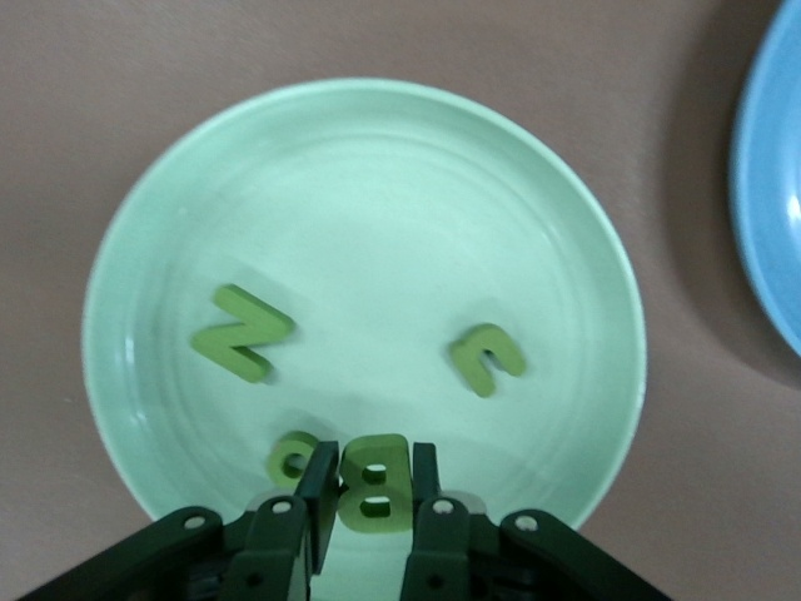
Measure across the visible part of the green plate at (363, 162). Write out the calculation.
True span ~ 18.7 cm
Edges: (87, 294), (639, 306)
Apparent span = sqrt((639 - 87)**2 + (306 - 294)**2) = 552 px
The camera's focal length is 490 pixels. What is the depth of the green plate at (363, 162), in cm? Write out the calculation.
Depth = focal length * true span / apparent span = 490 * 18.7 / 552 = 16.6 cm
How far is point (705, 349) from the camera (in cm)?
19.3
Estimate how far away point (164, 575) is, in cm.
9.7
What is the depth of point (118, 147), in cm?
18.2
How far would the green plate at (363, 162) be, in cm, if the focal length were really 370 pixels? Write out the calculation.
Depth = focal length * true span / apparent span = 370 * 18.7 / 552 = 12.5 cm
